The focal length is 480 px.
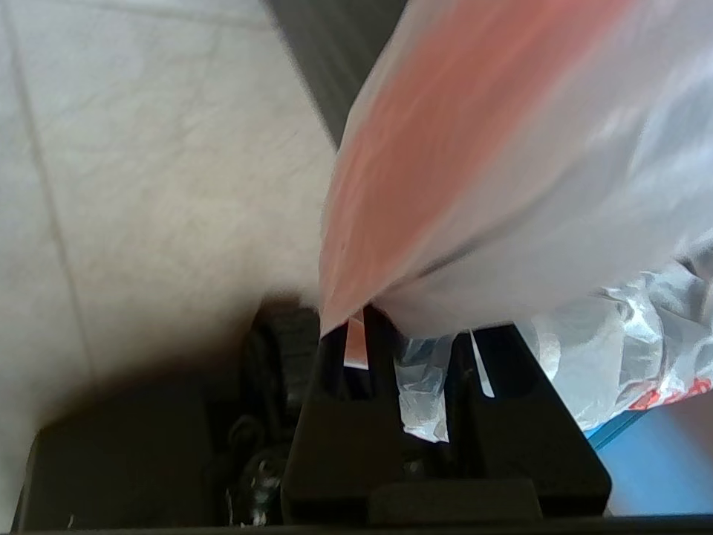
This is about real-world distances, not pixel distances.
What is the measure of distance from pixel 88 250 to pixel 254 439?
210 mm

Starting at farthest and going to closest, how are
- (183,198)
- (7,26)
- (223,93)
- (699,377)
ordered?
(183,198) → (223,93) → (7,26) → (699,377)

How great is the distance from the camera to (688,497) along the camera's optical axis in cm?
106.6

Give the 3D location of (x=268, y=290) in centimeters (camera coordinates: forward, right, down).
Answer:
(50.9, -9.3, 2.4)

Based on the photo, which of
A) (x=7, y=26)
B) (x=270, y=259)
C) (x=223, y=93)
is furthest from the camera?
(x=270, y=259)

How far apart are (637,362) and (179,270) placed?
1.280 feet

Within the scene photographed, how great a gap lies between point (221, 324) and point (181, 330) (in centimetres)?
4.1

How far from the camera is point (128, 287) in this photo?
1.464 feet

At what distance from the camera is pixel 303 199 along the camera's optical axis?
44.2 cm

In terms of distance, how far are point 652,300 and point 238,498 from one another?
0.295 meters

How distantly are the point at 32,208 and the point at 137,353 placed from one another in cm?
20.4

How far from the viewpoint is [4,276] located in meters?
0.397

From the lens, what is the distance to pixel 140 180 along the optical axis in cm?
37.5

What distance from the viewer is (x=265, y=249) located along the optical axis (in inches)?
18.40

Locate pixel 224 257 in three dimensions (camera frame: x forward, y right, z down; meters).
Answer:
(0.458, -0.125, -0.009)

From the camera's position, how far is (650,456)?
3.776 feet

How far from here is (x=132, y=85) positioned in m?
0.324

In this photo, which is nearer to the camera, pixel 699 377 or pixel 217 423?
pixel 699 377

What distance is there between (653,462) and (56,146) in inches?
53.16

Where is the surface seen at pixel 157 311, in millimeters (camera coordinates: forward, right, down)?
(480, -198, 44)

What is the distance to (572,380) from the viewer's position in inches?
6.04

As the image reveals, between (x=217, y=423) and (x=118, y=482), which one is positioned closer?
(x=118, y=482)
